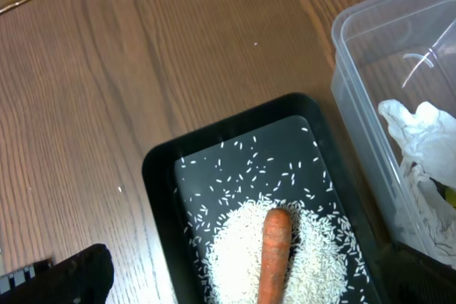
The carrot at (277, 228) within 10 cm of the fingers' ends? no
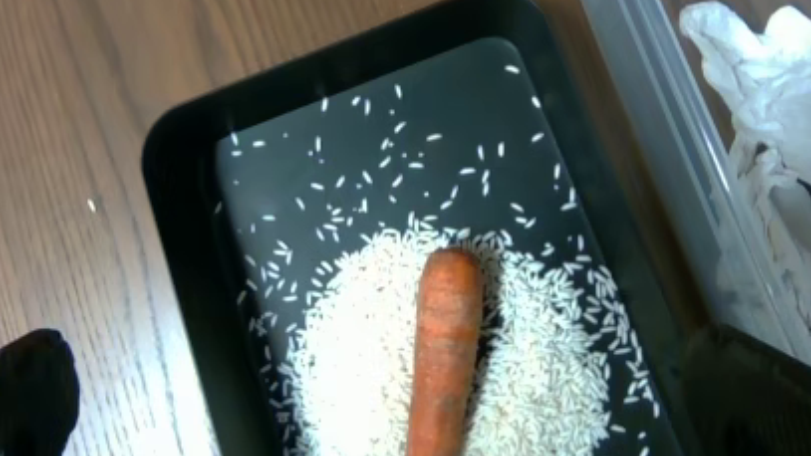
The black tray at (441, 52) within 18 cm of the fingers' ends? no
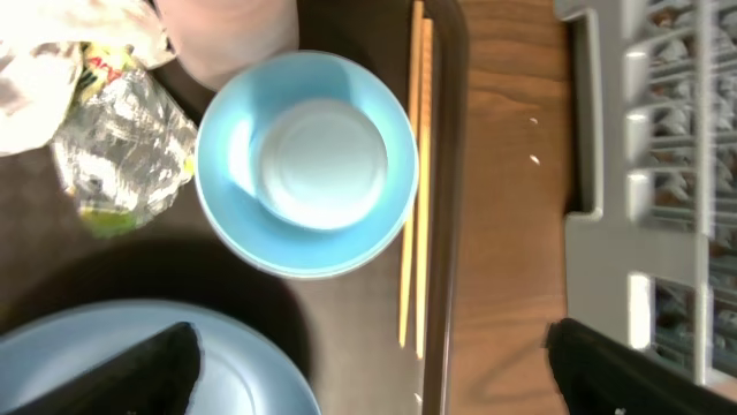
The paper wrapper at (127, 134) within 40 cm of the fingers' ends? yes
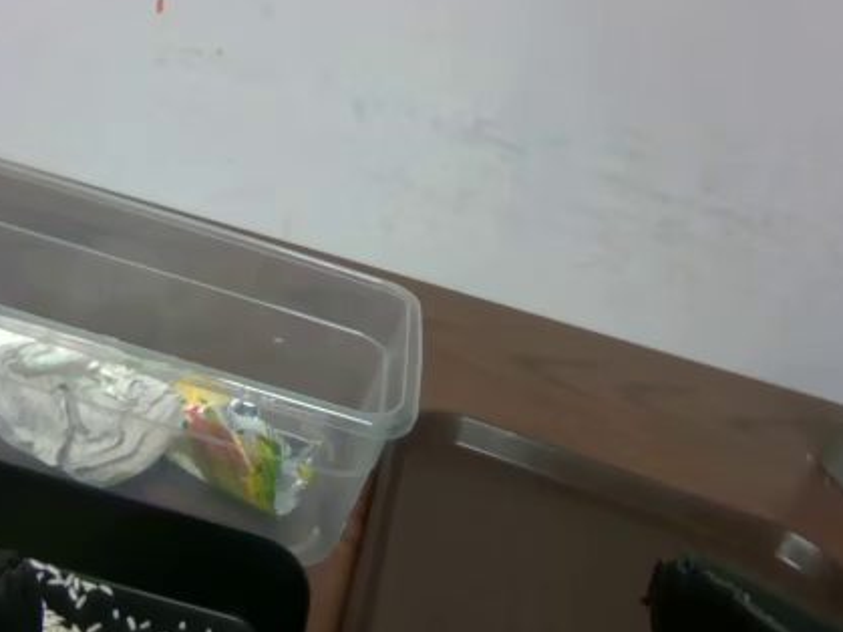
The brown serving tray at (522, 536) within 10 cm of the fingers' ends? no
